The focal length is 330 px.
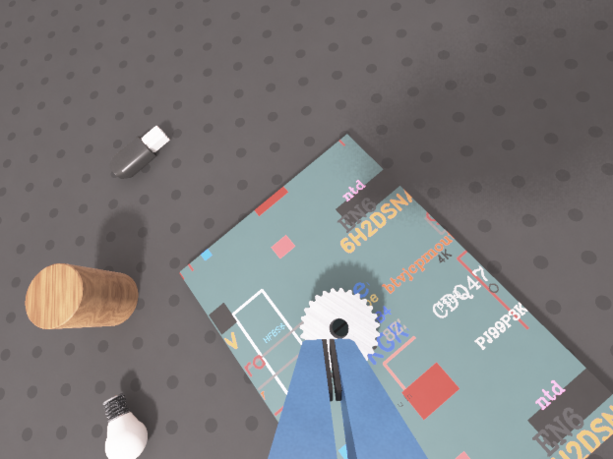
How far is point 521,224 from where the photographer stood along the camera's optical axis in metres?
0.19

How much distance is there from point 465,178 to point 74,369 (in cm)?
28.2

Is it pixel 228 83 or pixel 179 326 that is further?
pixel 228 83

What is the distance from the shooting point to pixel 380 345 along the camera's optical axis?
0.590ft

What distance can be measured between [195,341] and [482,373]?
0.544 feet

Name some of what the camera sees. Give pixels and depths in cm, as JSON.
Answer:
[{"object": "plug", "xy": [138, 153], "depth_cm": 23.5}, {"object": "bulb", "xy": [123, 431], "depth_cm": 18.2}, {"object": "gear", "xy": [345, 311], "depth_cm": 17.0}, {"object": "cylinder", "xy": [80, 297], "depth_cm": 17.5}, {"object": "book", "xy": [427, 311], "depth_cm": 18.0}]

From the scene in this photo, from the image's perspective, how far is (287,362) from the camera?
18.5cm

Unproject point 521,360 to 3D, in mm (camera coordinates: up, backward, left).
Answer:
(-67, -167, -110)

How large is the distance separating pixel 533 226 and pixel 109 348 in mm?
275

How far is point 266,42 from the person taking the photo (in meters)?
0.26

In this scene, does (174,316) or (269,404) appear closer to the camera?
(269,404)

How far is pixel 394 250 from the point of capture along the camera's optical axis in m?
0.19

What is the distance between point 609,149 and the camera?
0.20 meters

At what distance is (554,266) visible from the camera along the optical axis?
0.18 metres

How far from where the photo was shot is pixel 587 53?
21.2 cm

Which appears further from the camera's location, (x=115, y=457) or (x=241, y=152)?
(x=241, y=152)

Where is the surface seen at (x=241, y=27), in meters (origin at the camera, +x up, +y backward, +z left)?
(0.164, -0.264, 0.052)

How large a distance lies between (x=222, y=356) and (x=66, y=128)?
0.742 ft
